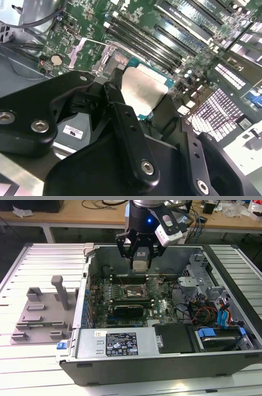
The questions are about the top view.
Depth estimate for pixel x=161, y=84, please. I need it in cm. Number only.
14.1

Report the depth value at pixel x=20, y=86. I need it in cm. Number only.
26.6

Work out how far the cpu located at x=145, y=91 is from the camera's viewpoint. I need it in cm. Number only.
14.5

I want to know how far pixel x=208, y=75 is from the camera. I need it in cm. Number only.
32.3

please estimate depth for pixel x=201, y=139
I need it in cm. Number only.
11.0

Measure the straight-line distance from pixel x=186, y=120 to the cpu located at x=145, y=91. I need it in cm. Number only.
4.3

Tell me the distance from the camera to pixel x=231, y=135. I need it in cm. Number only.
22.3

